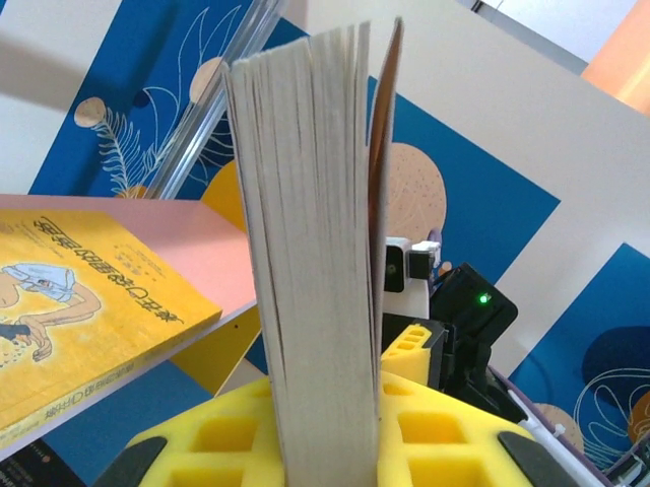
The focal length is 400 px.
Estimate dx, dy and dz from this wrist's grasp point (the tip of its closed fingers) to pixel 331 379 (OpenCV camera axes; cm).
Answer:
(-0.1, -1.5, -3.6)

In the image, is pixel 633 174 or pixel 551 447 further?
pixel 633 174

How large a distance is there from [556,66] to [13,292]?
79.8cm

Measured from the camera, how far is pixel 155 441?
0.062m

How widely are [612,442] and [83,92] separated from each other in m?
1.033

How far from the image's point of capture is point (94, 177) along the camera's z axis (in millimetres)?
672

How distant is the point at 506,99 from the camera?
0.698 metres

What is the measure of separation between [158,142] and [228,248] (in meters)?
0.366

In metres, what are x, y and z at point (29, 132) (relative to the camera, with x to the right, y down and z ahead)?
(-0.391, -0.146, 0.523)

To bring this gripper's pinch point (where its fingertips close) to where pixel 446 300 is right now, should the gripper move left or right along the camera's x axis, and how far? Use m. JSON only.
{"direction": "right", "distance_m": 0.112}

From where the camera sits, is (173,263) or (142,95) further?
(142,95)

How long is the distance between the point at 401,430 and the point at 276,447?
0.023 meters

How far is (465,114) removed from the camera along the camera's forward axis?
0.716 meters

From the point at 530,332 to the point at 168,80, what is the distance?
77.8 cm

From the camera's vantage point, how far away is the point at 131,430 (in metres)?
0.499

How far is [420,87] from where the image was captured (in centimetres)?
72.9

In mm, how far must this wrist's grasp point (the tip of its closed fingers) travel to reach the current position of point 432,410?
29

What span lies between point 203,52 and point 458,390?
0.680 metres

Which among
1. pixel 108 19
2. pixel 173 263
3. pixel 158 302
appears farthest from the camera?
pixel 108 19

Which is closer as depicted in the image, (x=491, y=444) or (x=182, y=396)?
(x=491, y=444)

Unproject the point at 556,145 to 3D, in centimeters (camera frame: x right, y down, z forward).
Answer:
(39.9, -16.9, 68.6)

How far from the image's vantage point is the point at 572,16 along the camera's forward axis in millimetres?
2385

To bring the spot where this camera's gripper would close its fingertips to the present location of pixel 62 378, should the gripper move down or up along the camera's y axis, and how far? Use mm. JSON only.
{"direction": "down", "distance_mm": 32}

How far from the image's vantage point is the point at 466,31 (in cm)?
70.2

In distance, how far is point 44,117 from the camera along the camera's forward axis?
0.526 metres

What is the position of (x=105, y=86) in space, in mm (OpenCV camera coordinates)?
(-322, -228, 578)

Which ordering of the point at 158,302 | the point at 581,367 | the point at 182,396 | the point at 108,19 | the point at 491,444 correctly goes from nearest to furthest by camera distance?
the point at 491,444 < the point at 158,302 < the point at 108,19 < the point at 182,396 < the point at 581,367
